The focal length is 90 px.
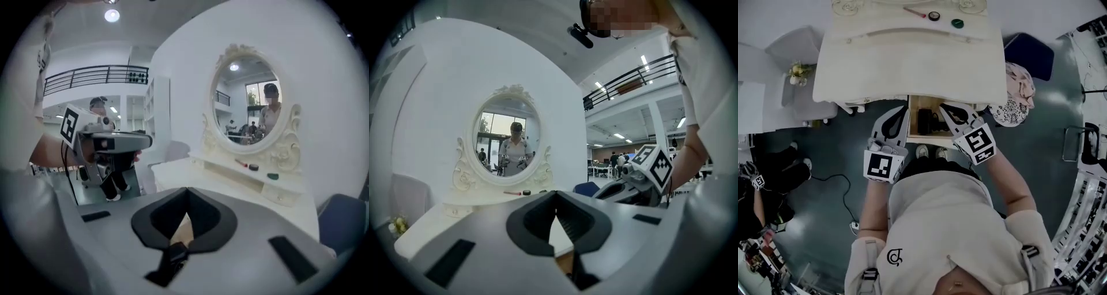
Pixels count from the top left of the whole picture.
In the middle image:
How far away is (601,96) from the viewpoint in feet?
8.766

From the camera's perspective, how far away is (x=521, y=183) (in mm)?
515

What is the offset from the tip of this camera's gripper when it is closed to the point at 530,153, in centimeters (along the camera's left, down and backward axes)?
(16.8, -1.0, -48.4)

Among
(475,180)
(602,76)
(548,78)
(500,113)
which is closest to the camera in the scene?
(475,180)

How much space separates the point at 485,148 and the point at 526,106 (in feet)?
1.326

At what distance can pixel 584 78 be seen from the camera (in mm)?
3319

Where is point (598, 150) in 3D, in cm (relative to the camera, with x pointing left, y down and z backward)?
(-328.7, 25.2, -605.4)

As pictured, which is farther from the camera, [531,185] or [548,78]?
[548,78]

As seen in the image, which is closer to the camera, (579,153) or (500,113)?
(500,113)

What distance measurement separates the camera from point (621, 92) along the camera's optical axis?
83.05 inches

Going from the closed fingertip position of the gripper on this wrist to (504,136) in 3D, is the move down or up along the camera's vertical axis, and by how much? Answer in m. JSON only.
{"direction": "up", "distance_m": 0.126}

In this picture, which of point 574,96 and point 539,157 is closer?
point 539,157

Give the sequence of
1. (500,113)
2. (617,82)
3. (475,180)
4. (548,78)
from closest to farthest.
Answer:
1. (475,180)
2. (500,113)
3. (548,78)
4. (617,82)

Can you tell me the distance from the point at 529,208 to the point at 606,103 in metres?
3.192

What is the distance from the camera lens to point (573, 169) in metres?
0.796

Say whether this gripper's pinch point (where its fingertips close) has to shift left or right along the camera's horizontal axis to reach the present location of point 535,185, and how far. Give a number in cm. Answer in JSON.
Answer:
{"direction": "left", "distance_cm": 13.4}

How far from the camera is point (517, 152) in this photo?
56.0cm

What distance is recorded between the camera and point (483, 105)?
0.434m

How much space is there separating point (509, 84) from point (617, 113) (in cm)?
287.2

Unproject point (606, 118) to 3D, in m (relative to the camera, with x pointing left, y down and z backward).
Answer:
(-1.823, -0.976, -2.657)

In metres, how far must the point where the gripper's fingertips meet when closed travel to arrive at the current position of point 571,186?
0.745

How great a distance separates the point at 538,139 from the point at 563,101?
1.598 feet

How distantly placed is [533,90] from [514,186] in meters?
0.728

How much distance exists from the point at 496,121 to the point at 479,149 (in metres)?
0.207

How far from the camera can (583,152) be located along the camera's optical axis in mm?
911

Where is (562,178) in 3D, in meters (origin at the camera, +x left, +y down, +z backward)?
(-0.073, 0.262, -0.708)

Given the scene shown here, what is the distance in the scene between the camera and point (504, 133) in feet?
1.740
